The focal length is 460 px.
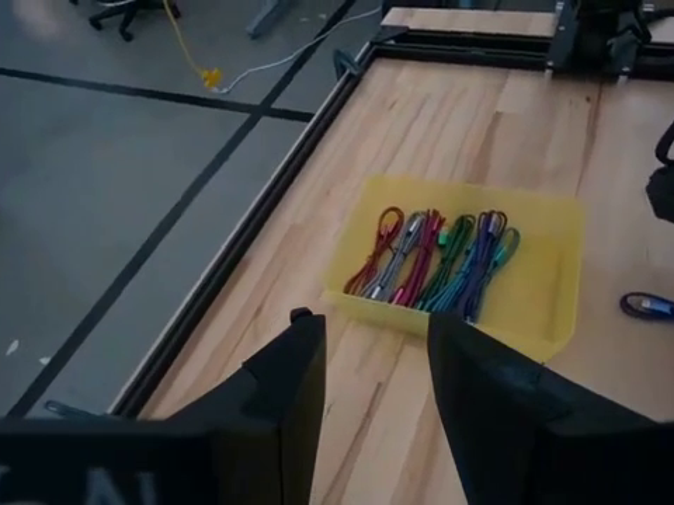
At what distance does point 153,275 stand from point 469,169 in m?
1.559

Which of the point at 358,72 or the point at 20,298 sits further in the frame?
the point at 20,298

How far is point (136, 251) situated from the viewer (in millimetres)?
1984

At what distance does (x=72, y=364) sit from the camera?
1.683m

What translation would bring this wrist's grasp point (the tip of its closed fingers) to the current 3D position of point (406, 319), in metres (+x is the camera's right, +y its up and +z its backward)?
(0.067, -0.055, -0.401)

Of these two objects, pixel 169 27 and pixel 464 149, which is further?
pixel 169 27

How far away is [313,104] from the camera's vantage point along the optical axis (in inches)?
94.99

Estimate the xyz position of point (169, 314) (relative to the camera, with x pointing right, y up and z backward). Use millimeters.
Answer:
(-640, -239, -1739)

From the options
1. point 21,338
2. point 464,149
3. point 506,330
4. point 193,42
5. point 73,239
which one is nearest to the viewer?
point 506,330

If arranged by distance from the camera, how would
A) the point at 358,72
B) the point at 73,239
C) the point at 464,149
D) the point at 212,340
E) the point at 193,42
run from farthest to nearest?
the point at 193,42 → the point at 73,239 → the point at 358,72 → the point at 464,149 → the point at 212,340

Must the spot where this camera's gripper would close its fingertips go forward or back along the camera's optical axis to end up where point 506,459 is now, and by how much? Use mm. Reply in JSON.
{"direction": "back", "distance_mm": 41}

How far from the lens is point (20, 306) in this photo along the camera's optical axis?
1.915 meters

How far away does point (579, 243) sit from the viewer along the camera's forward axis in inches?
19.19

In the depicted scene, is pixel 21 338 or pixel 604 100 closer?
pixel 604 100

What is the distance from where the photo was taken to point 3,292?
1985 millimetres

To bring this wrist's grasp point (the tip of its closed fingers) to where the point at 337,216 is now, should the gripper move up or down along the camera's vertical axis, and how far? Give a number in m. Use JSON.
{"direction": "up", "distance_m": 0.071}

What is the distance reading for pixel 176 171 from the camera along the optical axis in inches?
89.62

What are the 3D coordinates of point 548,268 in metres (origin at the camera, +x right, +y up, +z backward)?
(0.250, -0.019, -0.533)

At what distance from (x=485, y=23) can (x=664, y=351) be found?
0.684 metres

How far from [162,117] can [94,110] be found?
0.530 m

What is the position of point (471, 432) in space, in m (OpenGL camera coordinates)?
(0.024, -0.032, -0.080)

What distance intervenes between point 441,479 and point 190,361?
315mm

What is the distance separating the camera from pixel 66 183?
7.821 feet

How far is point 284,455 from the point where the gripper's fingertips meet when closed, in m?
0.052

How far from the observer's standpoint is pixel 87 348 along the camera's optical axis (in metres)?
1.716

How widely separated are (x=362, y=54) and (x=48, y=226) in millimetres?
1977

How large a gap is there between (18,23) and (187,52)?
79.97 inches
